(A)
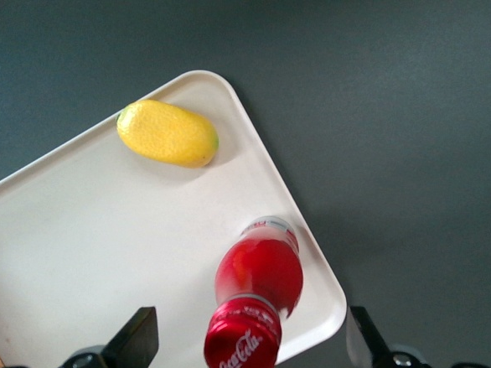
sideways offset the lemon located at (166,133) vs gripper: left by 71 millimeters
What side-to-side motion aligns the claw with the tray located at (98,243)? left by 150 millimeters
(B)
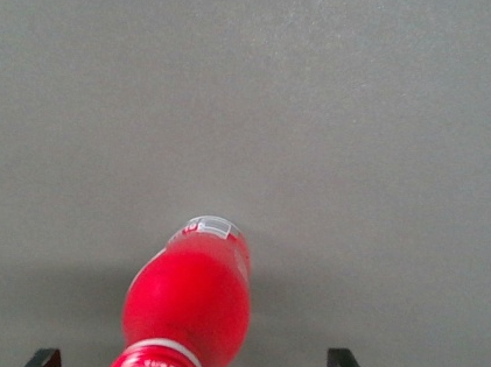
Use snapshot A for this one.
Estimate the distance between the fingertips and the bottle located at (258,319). roughly 29 millimeters
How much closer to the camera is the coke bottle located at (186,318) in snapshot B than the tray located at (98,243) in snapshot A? 167 millimeters
